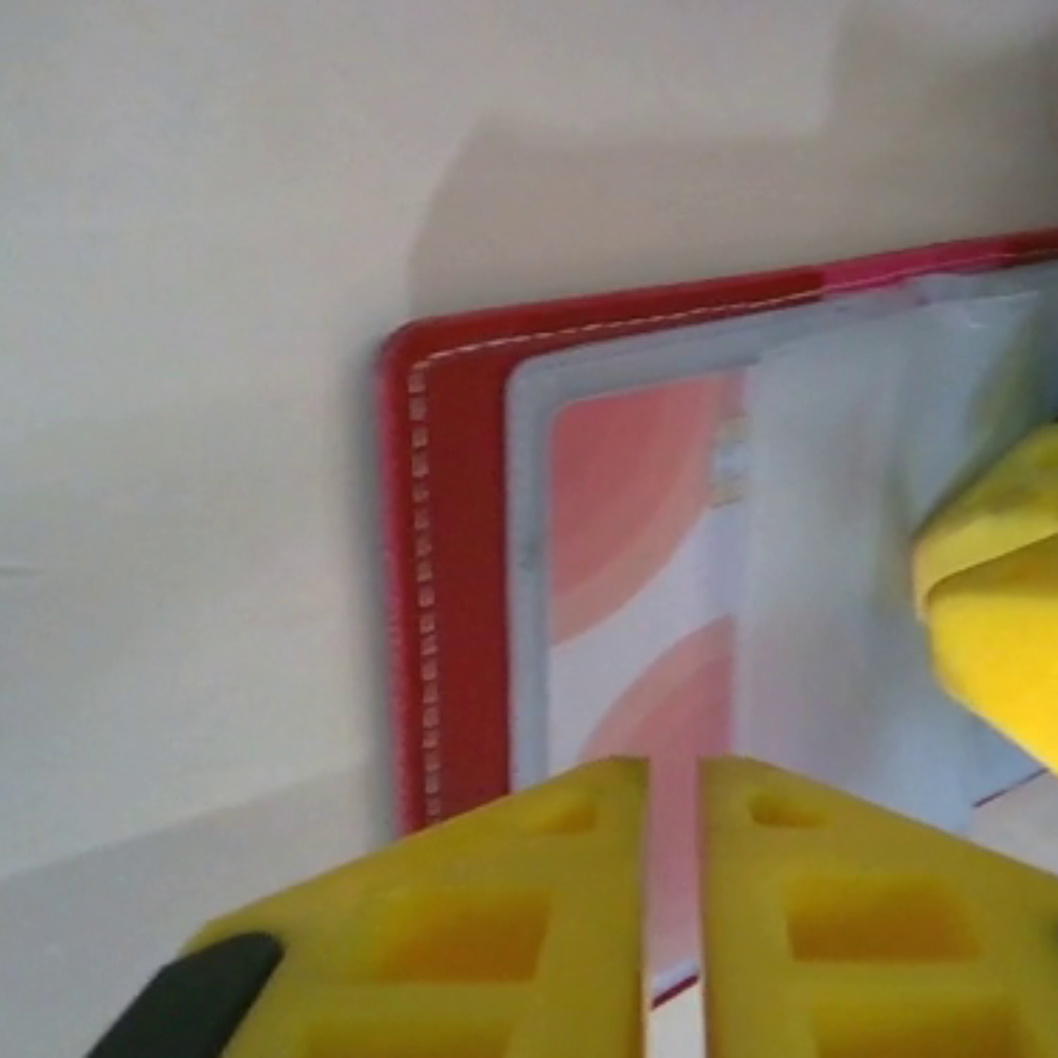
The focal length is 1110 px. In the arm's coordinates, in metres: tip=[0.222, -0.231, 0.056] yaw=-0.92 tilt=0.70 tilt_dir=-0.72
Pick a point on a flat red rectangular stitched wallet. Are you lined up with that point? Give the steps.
Flat red rectangular stitched wallet: at (444, 571)
Where the gripper would land if lowered vertically: (474, 651)
Offset right in the image ≈ -0.002 m
Offset up in the image ≈ 0.010 m
Image right, in the arm's axes = (cos(yaw), sin(yaw)) = (cos(-0.92), sin(-0.92)) = (0.606, -0.796)
Image up, in the arm's axes = (-sin(yaw), cos(yaw)) = (0.796, 0.606)
Move = offset right · image right + offset up · image up = -0.002 · (0.606, -0.796) + 0.010 · (0.796, 0.606) = (0.007, 0.008) m
New position = tip + move = (0.222, -0.231) + (0.007, 0.008) = (0.229, -0.223) m
Length of the move = √(0.007² + 0.008²) = 0.011 m
Lined up (within 0.02 m)? 0.011 < 0.02, so yes
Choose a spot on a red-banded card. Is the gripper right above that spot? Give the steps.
Red-banded card: at (633, 543)
Where the gripper would land if lowered vertically: (474, 651)
Offset right in the image ≈ 0.022 m
Offset up in the image ≈ 0.006 m
Image right, in the arm's axes = (cos(yaw), sin(yaw)) = (cos(-0.92), sin(-0.92)) = (0.606, -0.796)
Image up, in the arm's axes = (-sin(yaw), cos(yaw)) = (0.796, 0.606)
Move = offset right · image right + offset up · image up = 0.022 · (0.606, -0.796) + 0.006 · (0.796, 0.606) = (0.018, -0.014) m
New position = tip + move = (0.222, -0.231) + (0.018, -0.014) = (0.240, -0.245) m
Length of the move = √(0.018² + (-0.014)²) = 0.023 m
Lined up (within 0.02 m)? 0.023 ≥ 0.02, so no
